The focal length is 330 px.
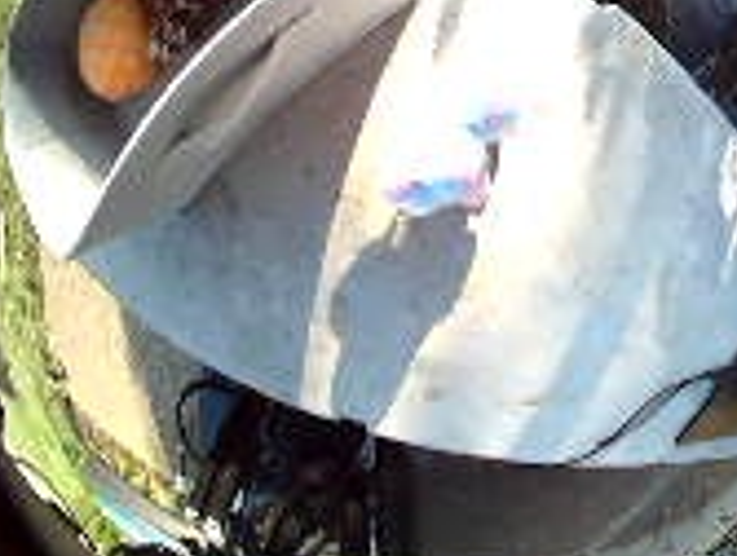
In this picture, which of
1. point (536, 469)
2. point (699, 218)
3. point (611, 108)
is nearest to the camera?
point (611, 108)

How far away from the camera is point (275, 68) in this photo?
217 mm

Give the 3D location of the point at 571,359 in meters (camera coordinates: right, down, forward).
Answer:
(0.238, 0.116, 0.372)

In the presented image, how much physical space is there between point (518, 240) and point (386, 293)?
0.145 m

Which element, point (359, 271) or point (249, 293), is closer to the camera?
point (359, 271)

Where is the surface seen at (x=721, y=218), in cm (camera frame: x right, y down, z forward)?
(45.0, -4.9, 26.5)

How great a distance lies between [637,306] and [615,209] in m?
0.143

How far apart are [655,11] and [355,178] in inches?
39.23

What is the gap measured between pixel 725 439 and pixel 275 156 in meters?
1.030

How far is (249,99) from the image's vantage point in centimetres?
23.8

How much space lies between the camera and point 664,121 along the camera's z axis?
234 millimetres

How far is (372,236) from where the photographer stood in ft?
1.087

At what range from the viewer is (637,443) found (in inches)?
17.81

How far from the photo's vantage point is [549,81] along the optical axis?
24.5 centimetres

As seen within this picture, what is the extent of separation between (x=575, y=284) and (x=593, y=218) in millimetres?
80

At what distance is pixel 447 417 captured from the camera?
1.409 feet

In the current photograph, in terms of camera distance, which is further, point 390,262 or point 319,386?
point 319,386

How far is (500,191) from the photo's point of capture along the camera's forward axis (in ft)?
0.972

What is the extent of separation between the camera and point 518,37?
0.234 m

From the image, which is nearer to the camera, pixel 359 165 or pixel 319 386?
pixel 359 165

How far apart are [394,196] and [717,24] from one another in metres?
0.537

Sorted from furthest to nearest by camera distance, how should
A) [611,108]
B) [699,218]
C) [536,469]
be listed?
[536,469]
[699,218]
[611,108]

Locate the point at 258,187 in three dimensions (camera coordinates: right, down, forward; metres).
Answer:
(-0.109, -0.079, 0.329)
